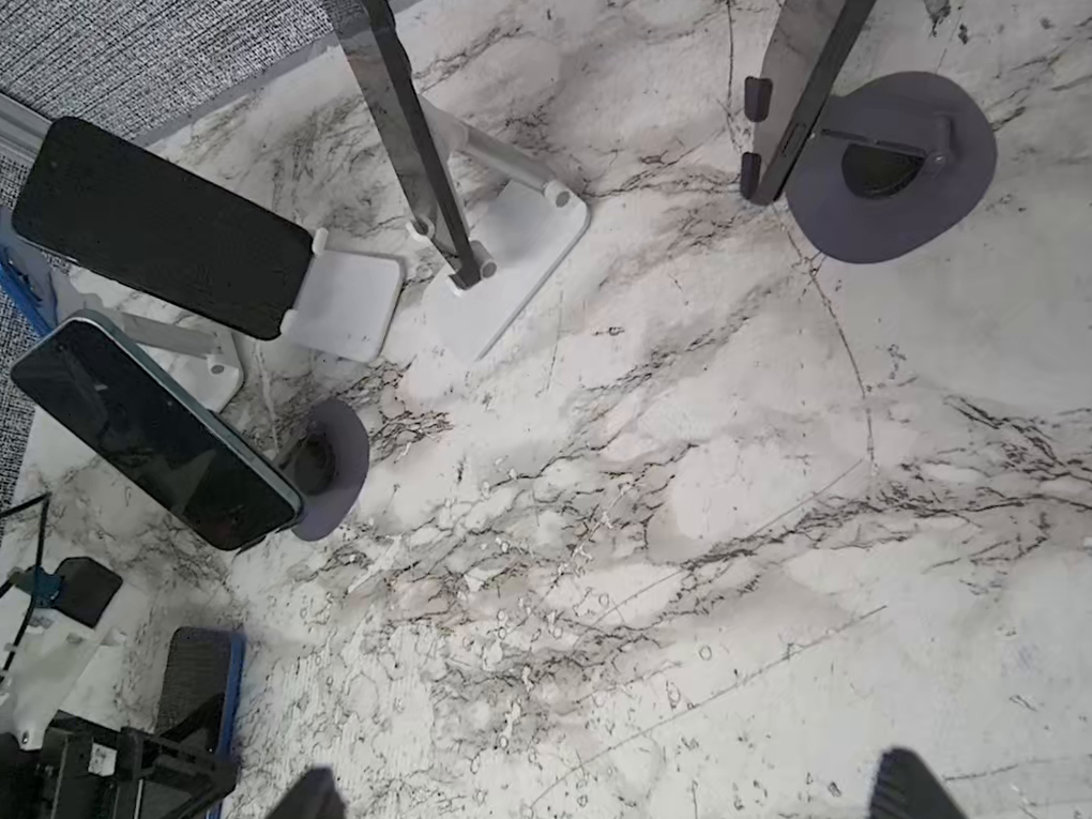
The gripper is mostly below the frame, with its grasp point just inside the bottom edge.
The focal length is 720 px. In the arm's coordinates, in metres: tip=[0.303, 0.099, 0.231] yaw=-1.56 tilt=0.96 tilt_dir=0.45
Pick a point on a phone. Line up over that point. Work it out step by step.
Phone: at (86, 377)
Where the gripper would land: (856, 737)
Gap right in the image ≈ -0.314 m
Gap up in the image ≈ 0.154 m
Image right, in the arm's axes = (cos(yaw), sin(yaw)) = (cos(-1.56), sin(-1.56)) = (0.011, -1.000)
Image up, in the arm's axes = (-sin(yaw), cos(yaw)) = (1.000, 0.011)
Move = gap right * image right + gap up * image up = -0.314 * (0.011, -1.000) + 0.154 * (1.000, 0.011) = (0.151, 0.316) m
Target = tip + move = (0.303, 0.099) + (0.151, 0.316) = (0.454, 0.415) m
Length of the move = sqrt(0.151^2 + 0.316^2) = 0.350 m
Lined up already (within 0.02 m)? 0.350 >= 0.02, so no
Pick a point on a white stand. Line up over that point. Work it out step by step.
White stand: at (529, 225)
Where the gripper would land: (856, 737)
Gap right in the image ≈ -0.139 m
Gap up in the image ≈ 0.252 m
Image right, in the arm's axes = (cos(yaw), sin(yaw)) = (cos(-1.56), sin(-1.56)) = (0.011, -1.000)
Image up, in the arm's axes = (-sin(yaw), cos(yaw)) = (1.000, 0.011)
Move = gap right * image right + gap up * image up = -0.139 * (0.011, -1.000) + 0.252 * (1.000, 0.011) = (0.250, 0.142) m
Target = tip + move = (0.303, 0.099) + (0.250, 0.142) = (0.553, 0.241) m
Length of the move = sqrt(0.250^2 + 0.142^2) = 0.288 m
Lined up already (within 0.02 m)? 0.288 >= 0.02, so no
